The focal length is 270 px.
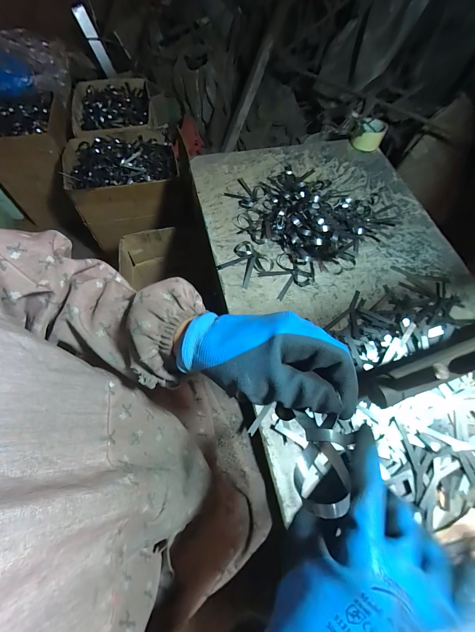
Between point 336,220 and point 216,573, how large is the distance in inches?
25.41

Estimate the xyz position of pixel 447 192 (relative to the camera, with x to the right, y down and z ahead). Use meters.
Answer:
(0.963, -0.569, 1.220)

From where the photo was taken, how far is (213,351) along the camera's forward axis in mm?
203

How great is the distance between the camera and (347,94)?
138.7 cm

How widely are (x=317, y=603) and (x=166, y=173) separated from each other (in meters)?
1.097

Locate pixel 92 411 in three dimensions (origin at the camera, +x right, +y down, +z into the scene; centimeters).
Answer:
(-12.2, 8.1, 22.5)

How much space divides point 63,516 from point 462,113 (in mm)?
1763

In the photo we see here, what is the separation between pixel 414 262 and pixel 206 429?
1.846ft

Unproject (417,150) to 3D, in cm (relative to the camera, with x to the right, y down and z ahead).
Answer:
(84.7, -78.0, 125.0)

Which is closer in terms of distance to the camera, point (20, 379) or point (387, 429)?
point (20, 379)

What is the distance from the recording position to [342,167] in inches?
28.46

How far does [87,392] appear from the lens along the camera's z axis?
0.225 metres

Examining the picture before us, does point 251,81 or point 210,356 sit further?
point 251,81

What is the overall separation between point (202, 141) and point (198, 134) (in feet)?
0.123

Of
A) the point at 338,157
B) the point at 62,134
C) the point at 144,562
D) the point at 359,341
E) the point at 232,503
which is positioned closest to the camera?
the point at 144,562

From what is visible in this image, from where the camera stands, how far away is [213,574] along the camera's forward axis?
1.142 ft

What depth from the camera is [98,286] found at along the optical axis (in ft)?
0.857

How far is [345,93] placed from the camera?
140.2cm

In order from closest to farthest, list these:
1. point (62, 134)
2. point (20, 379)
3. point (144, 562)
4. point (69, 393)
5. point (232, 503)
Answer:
point (20, 379), point (69, 393), point (144, 562), point (232, 503), point (62, 134)

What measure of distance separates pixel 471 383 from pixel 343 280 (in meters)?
0.272

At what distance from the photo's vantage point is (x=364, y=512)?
17.3cm

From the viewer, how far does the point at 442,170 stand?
47.90 inches

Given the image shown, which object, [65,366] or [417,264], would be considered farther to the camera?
[417,264]
